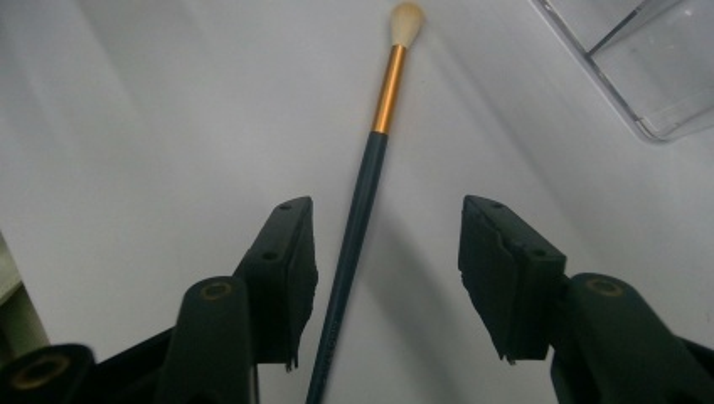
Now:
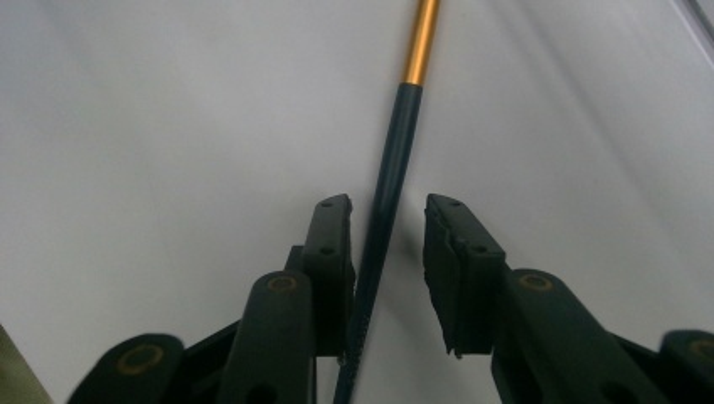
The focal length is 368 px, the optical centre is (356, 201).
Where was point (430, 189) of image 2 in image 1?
[393, 215]
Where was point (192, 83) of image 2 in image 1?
[214, 128]
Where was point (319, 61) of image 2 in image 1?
[310, 114]
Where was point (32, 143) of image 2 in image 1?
[90, 170]
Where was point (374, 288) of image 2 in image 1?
[345, 296]
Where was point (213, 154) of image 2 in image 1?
[224, 182]
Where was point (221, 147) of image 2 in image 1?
[231, 177]
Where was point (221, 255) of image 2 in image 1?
[223, 262]
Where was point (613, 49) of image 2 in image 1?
[540, 110]
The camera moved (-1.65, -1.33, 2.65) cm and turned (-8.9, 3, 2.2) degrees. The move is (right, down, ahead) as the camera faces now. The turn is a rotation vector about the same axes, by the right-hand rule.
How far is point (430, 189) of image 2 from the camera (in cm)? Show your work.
Match in image 1: (393, 215)
Lens distortion: small
Without the rotation = (393, 215) rotated by (8.9, -3, -2.2) degrees = (373, 157)
Disparity in x = 373 − 430 = -57 px
Pixels from centre = 373 − 356 = 17 px
Depth = (focal length × move right − pixels from centre × move ahead) ÷ disparity = (368 × (-1.65) − 17 × 2.65) ÷ (-57) = (-607.2 − 45.05) ÷ (-57) = -652.25 ÷ (-57) = 11.4 cm
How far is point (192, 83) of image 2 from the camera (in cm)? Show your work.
Match in image 1: (214, 128)
Lens distortion: small
Without the rotation = (214, 128) rotated by (8.9, -3, -2.2) degrees = (180, 70)
Disparity in y = 70 − 83 = -13 px
Pixels from centre = 70 − 201 = -131 px
Depth = (focal length × move down − pixels from centre × move ahead) ÷ disparity = (368 × (-1.33) − (-131) × 2.65) ÷ (-13) = (-489.44 − (-347.15)) ÷ (-13) = -142.29 ÷ (-13) = 10.9 cm
